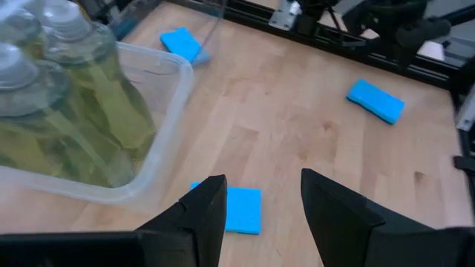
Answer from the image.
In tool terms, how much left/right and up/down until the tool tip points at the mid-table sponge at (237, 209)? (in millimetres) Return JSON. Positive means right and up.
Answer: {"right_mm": -13, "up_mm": -157}
